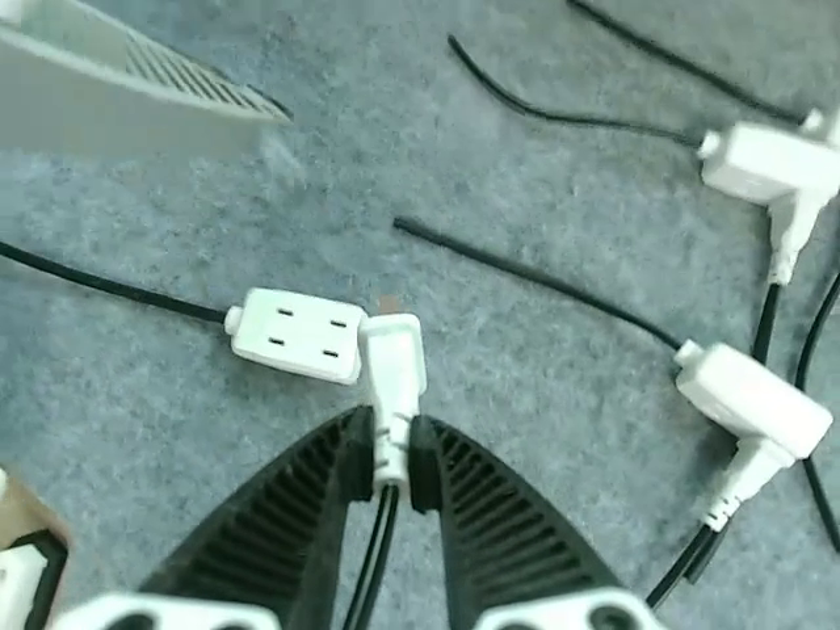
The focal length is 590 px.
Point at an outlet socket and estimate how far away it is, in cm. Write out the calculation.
Location: (295, 335)
Edge pixels: (287, 370), (303, 294)
Apparent span = sqrt((303 - 287)**2 + (370 - 294)**2) = 78 px
True span ~ 3.0 cm
Distance = focal length * true span / apparent span = 590 * 3.0 / 78 = 22.7 cm
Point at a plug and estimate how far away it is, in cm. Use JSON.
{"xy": [394, 352], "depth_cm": 13.1}
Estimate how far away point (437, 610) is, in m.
0.224
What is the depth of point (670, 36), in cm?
28.5
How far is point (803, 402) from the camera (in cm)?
21.4
